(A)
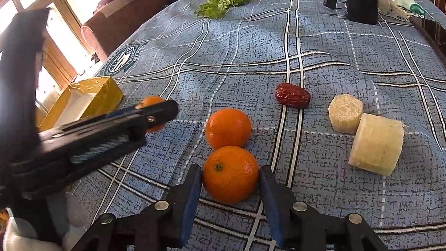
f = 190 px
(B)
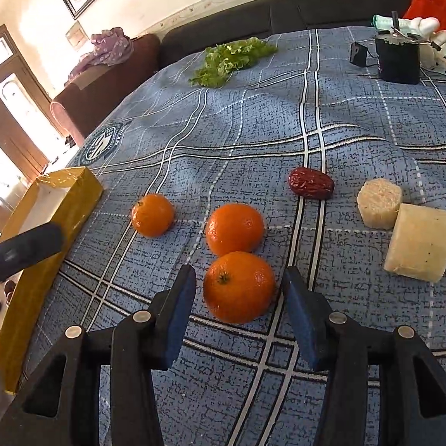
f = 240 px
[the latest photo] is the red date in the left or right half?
right
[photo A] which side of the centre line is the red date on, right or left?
right
